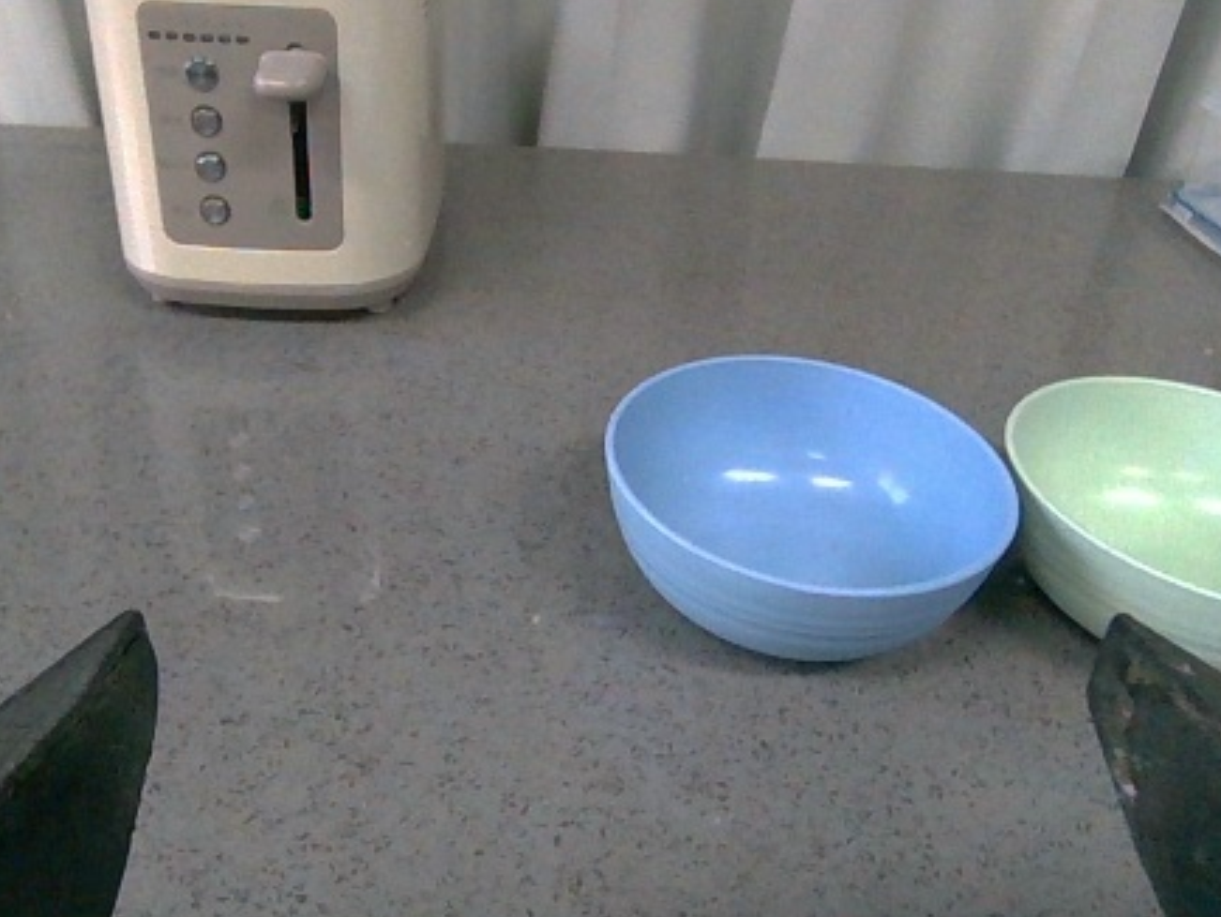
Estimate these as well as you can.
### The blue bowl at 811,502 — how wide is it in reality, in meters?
0.127 m

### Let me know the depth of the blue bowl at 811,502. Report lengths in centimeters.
41.4 cm

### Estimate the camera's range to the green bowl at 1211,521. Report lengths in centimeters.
41.2 cm

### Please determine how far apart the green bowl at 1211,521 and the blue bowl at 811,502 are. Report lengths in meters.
0.149 m

